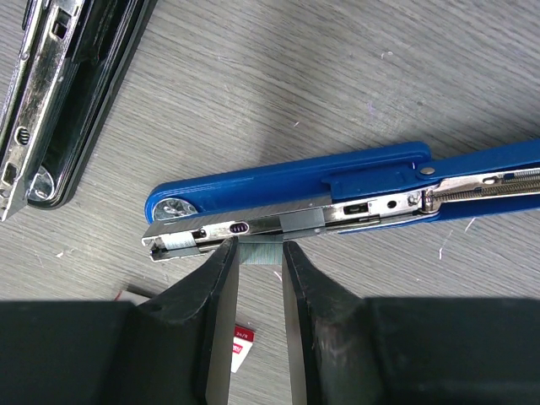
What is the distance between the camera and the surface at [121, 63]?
14.8 centimetres, roughly.
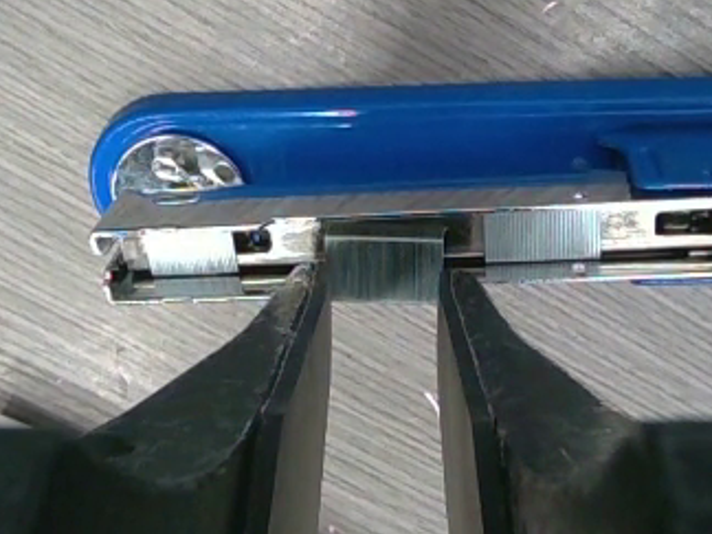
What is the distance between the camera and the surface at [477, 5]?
15.6 centimetres, roughly.
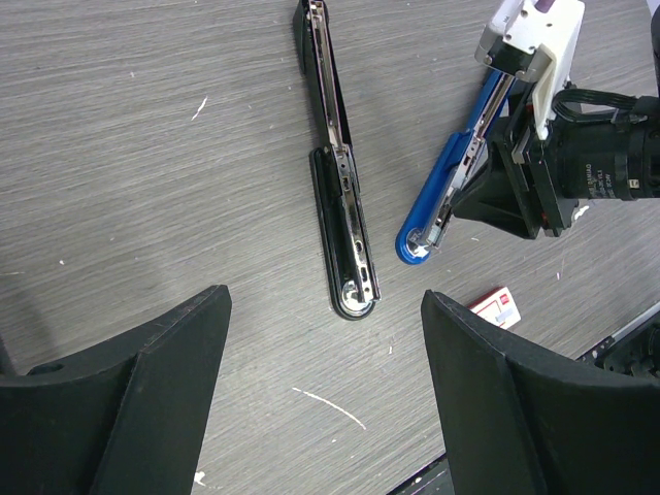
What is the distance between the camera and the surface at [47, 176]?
29.1 centimetres, roughly.
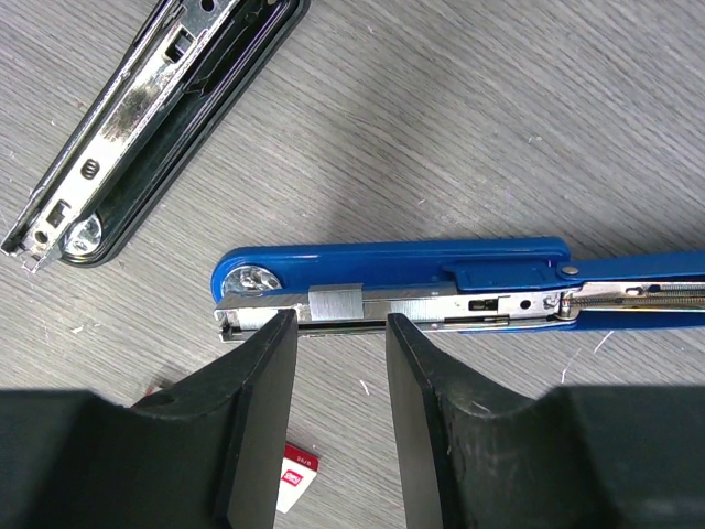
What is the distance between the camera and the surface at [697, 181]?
16.3 centimetres, roughly.
